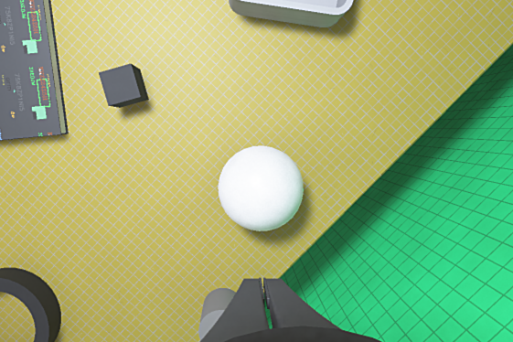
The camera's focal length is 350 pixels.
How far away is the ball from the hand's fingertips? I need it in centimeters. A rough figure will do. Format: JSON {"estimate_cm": 14}
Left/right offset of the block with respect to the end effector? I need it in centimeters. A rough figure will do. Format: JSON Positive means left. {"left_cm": 11}
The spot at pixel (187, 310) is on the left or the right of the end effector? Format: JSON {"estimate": "left"}
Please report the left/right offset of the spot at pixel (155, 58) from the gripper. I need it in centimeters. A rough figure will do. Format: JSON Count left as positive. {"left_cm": 9}
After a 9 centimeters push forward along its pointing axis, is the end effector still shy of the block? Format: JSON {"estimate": true}
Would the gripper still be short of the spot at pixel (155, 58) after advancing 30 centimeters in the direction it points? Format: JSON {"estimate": false}
